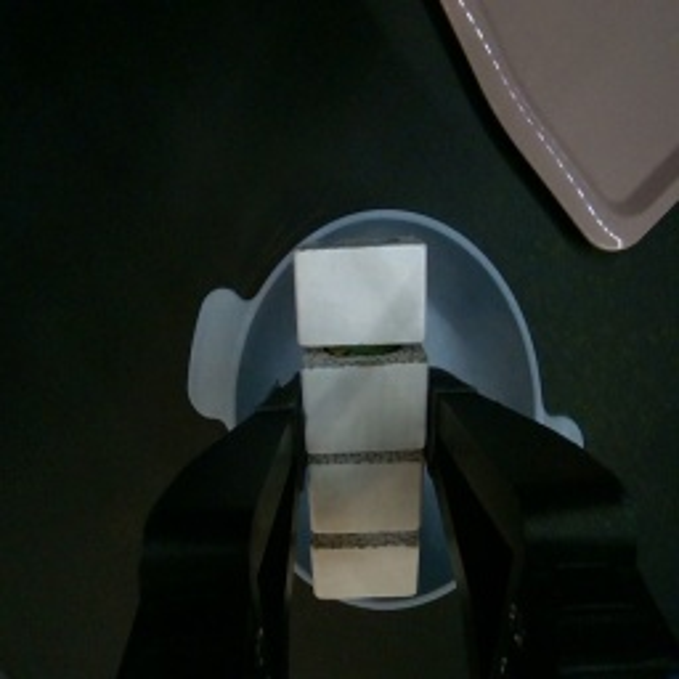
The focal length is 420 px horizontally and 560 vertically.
Input: distance camera the spot at <444, 632>
(Unit: inches)
Output: 8.5 in
Input: Give me the range from the camera to the spot at <298, 194>. (Unit: inches)
Output: 8.2 in
Input: What is the distance between the camera and the spot at <592, 173>? (Unit: inches)
Output: 7.8 in
Input: For the spot at <595, 35> and the spot at <449, 436>, whose distance to the camera is larger?
Output: The spot at <595, 35>
Input: The spot at <86, 216> — depth? (Unit: inches)
Output: 8.4 in
Input: For this image, determine the depth of the spot at <375, 571>. (Unit: inches)
Output: 5.0 in
Input: Next, the distance between the spot at <449, 436> and the spot at <444, 632>. (Unit: inches)
Output: 5.8 in
